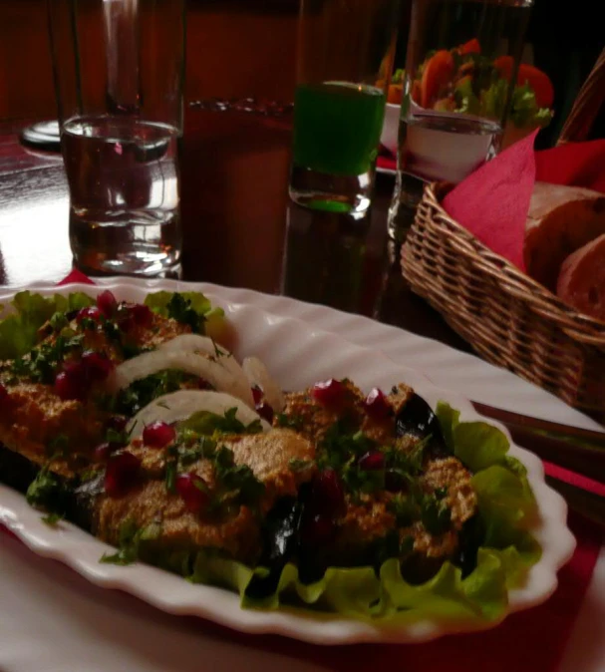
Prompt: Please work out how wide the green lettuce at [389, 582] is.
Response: Approximately 7.2 cm

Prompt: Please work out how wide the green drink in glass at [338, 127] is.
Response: Approximately 5.9 cm

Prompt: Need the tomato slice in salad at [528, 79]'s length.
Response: Approximately 6.0 cm

